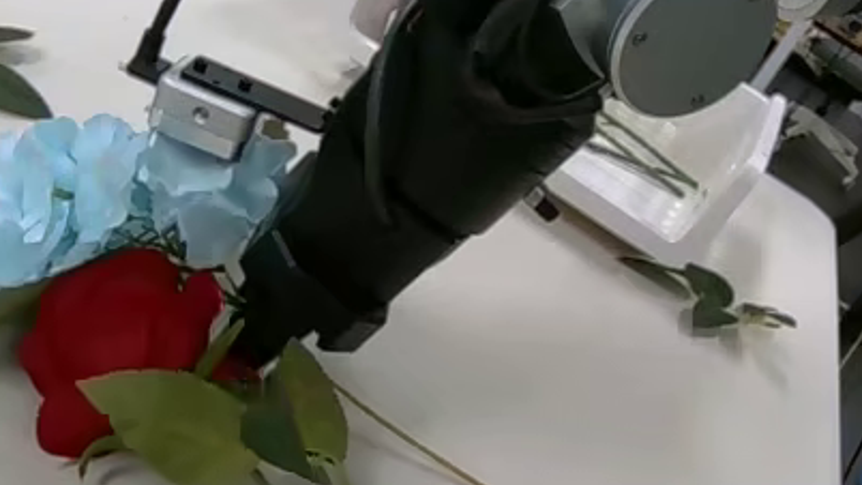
1. Which way, left or right, should the red rose at (138, 307) be pushed, as seen from the camera, to bring it to the middle of the picture?
right
2. Assuming x increases rightward, does the red rose at (138, 307) have a larger x-coordinate than the image's centre pixel?
no
3. Which half of the photo would you search to find the green leaf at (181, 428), left or right?
left
4. In photo terms, if a rope tied to the green leaf is pulled leftwards, does the green leaf move toward the centre or away from the centre?
away from the centre
